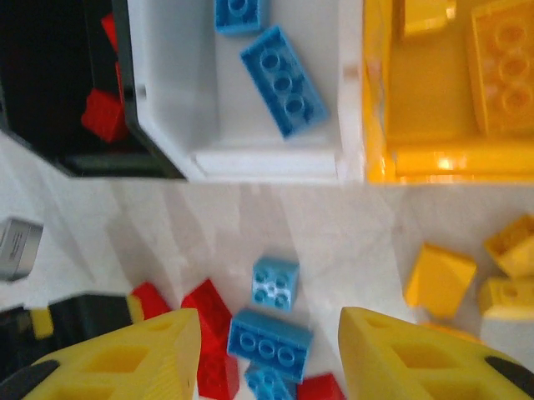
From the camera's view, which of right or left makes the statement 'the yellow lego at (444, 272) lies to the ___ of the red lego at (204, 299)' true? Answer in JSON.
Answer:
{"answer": "right"}
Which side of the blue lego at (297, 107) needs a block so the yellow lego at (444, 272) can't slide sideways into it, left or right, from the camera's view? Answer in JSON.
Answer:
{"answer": "right"}
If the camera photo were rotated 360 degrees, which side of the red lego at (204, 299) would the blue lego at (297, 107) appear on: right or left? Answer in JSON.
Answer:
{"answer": "right"}
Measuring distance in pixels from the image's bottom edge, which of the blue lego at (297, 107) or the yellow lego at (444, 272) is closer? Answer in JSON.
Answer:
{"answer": "the yellow lego"}
